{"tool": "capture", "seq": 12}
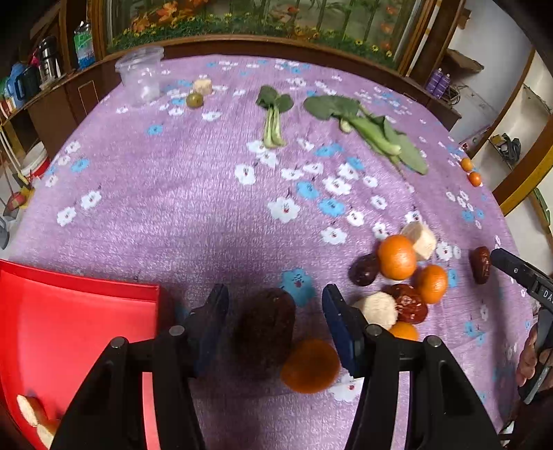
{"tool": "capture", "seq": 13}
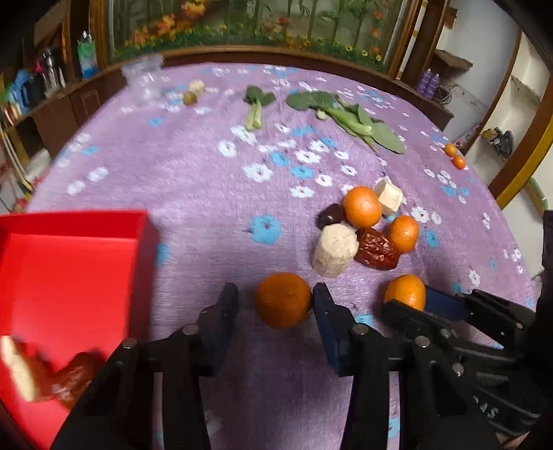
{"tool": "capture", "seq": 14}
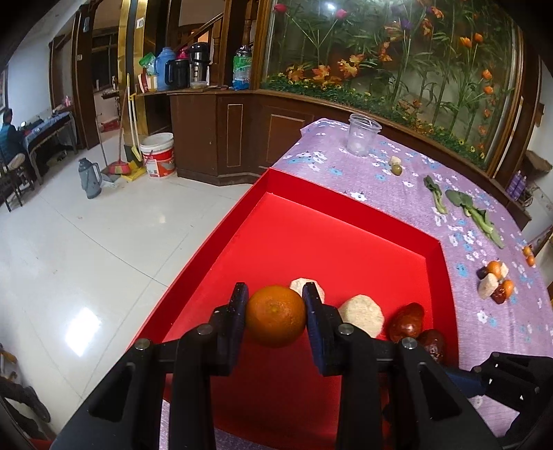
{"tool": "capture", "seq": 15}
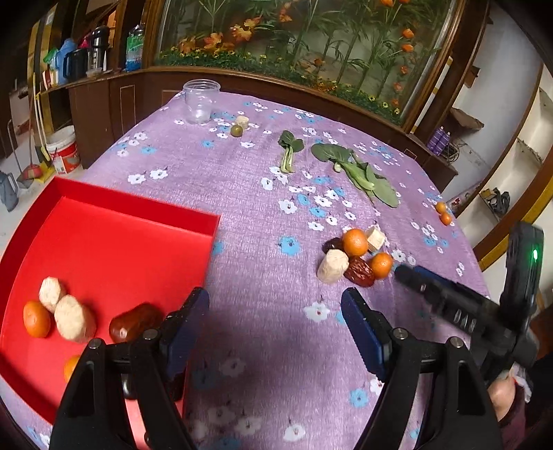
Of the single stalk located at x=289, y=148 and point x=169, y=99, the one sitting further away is point x=169, y=99.
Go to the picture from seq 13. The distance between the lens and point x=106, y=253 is twelve centimetres.
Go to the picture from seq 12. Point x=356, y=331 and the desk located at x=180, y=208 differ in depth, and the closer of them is point x=356, y=331.
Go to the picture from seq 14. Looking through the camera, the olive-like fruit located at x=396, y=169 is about thirty-nine centimetres away.
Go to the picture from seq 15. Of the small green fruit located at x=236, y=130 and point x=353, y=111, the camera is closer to the small green fruit located at x=236, y=130.
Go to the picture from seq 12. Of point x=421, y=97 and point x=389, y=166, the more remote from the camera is point x=421, y=97.
